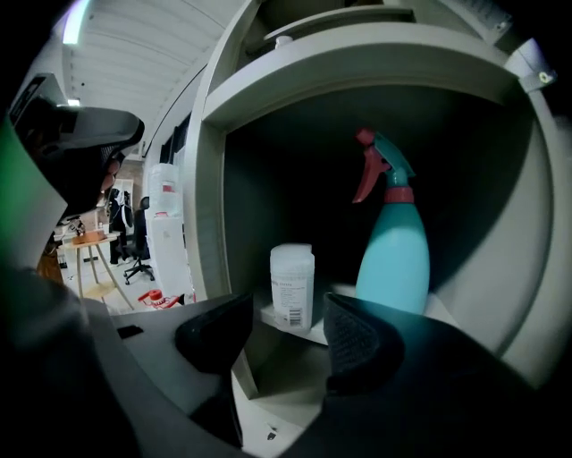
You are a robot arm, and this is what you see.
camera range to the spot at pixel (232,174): 132 millimetres
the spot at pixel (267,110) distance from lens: 88 millimetres
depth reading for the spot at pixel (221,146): 111 millimetres
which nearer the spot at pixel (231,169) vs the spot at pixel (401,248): the spot at pixel (401,248)
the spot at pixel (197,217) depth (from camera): 100 millimetres
